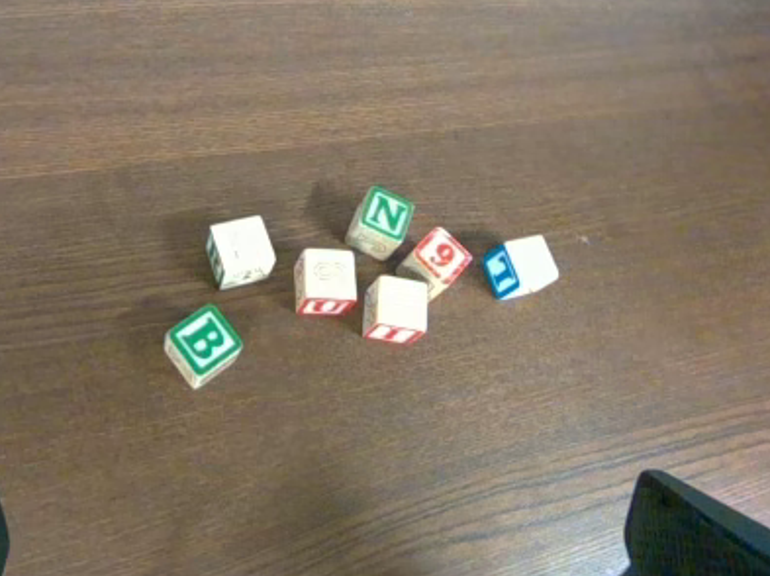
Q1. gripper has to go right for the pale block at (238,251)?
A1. No.

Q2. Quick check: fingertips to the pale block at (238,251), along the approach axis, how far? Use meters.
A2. 0.259 m.

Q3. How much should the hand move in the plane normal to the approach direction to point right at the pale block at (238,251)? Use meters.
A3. 0.046 m to the left / 0.068 m down.

